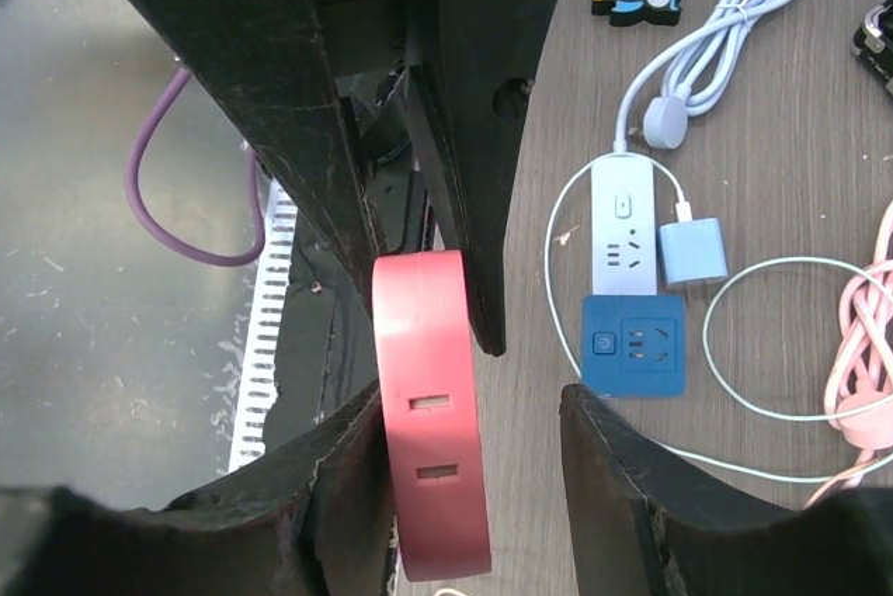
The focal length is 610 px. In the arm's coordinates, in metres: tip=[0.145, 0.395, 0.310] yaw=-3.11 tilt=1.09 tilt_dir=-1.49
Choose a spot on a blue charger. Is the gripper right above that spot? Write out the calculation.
Blue charger: at (632, 325)
Going straight down, the gripper lands at: (480, 389)
Error right in the picture ~ 0.066 m
Error up in the picture ~ 0.056 m
Picture right, in the arm's axes = (cos(yaw), sin(yaw)) = (cos(-3.11), sin(-3.11)) = (-1.000, -0.032)
Picture up, in the arm's axes = (-sin(yaw), cos(yaw)) = (0.032, -1.000)
Move = error right * picture right + error up * picture up = 0.066 * (-1.000, -0.032) + 0.056 * (0.032, -1.000) = (-0.064, -0.058) m
Target = tip + move = (0.145, 0.395) + (-0.064, -0.058) = (0.081, 0.337) m
Length of the move = sqrt((-0.064)**2 + (-0.058)**2) = 0.086 m
Lined up (within 0.02 m)? 0.086 >= 0.02, so no
